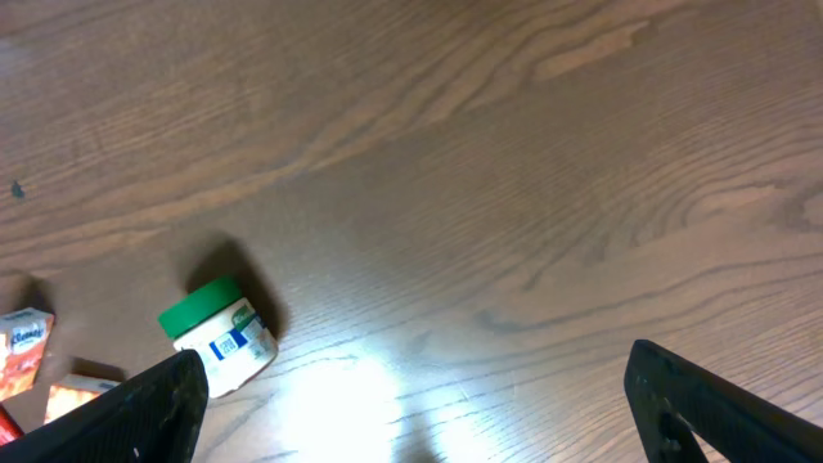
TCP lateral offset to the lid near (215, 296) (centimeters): 15.9 left
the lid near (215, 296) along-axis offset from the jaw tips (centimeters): 21.4
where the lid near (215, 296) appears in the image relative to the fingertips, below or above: above
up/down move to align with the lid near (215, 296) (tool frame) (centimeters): 12.0 down
